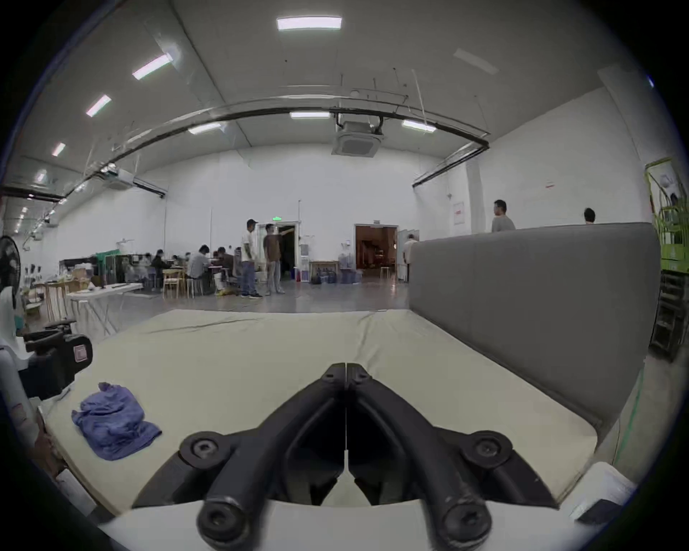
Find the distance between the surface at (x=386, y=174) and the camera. ~718.5 cm
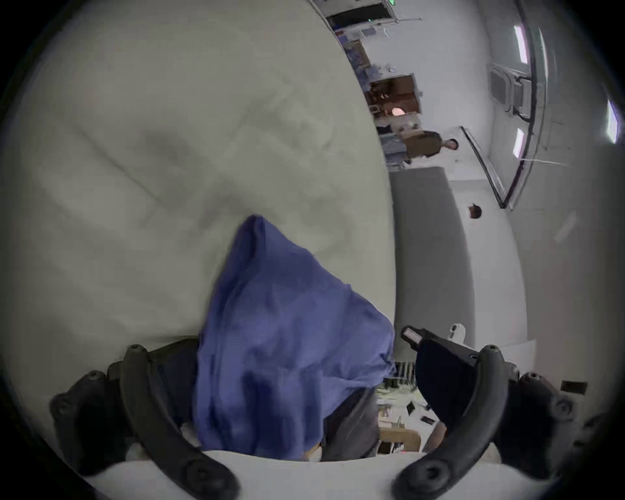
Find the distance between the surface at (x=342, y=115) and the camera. ~36.7 cm
